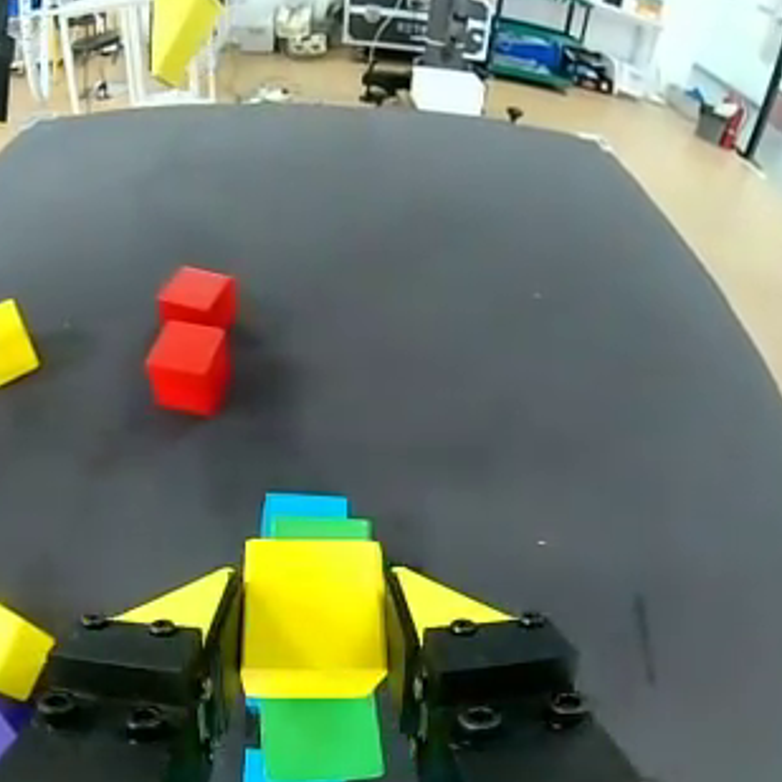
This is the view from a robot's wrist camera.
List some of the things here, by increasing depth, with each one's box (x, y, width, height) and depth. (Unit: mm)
green block: [271, 516, 101, 26], 162 mm
blue block: [261, 493, 88, 46], 190 mm
red cube: [144, 321, 86, 97], 232 mm
red cube: [157, 266, 81, 63], 263 mm

